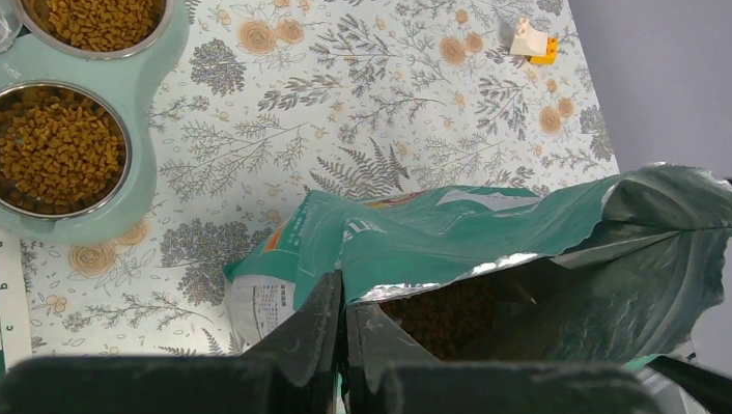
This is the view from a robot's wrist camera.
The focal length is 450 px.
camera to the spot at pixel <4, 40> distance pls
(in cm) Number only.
35.3
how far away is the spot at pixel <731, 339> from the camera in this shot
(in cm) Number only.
68.1
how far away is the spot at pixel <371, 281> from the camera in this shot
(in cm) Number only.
12.8
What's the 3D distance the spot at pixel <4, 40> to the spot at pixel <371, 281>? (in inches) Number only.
15.9
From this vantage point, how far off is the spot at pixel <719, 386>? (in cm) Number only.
18.4
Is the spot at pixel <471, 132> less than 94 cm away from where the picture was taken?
yes
